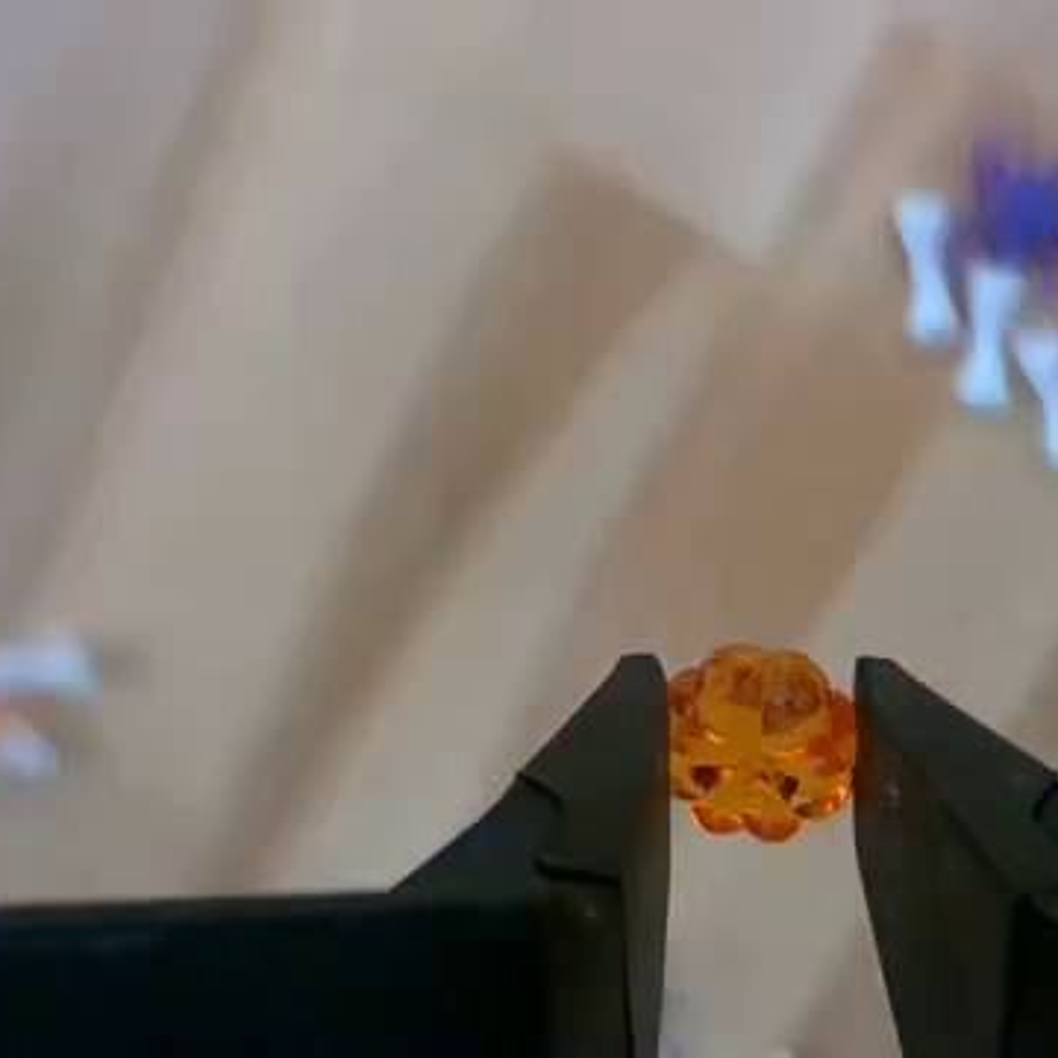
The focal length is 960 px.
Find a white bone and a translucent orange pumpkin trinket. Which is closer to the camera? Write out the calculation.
White bone: at (924, 210), depth ~ 17.0 cm
Translucent orange pumpkin trinket: at (762, 721), depth ~ 10.8 cm
Compare the depths: 10.8 < 17.0
Answer: translucent orange pumpkin trinket
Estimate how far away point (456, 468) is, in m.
0.182
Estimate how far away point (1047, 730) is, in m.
0.192
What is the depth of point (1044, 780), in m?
0.075
